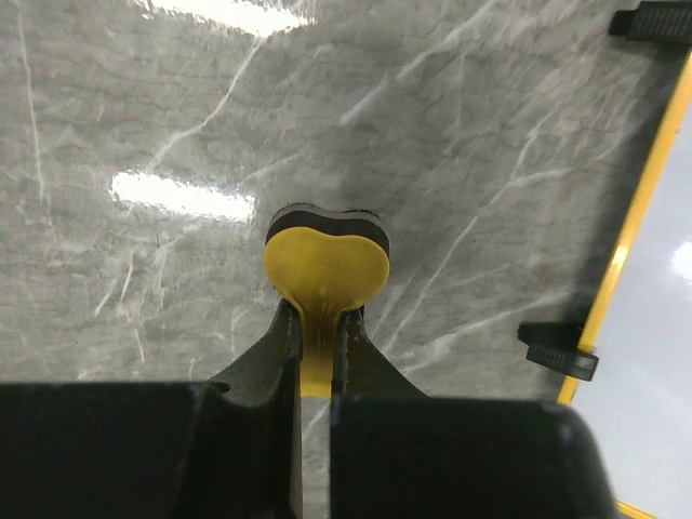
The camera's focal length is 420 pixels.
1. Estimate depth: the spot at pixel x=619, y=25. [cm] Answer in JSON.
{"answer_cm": 17.0}
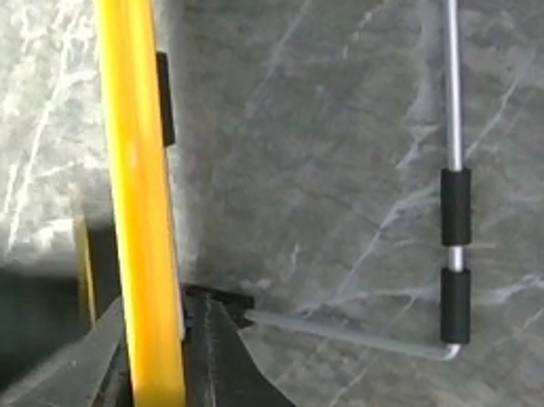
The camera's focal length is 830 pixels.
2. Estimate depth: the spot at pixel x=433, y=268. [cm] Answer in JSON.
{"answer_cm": 30.7}
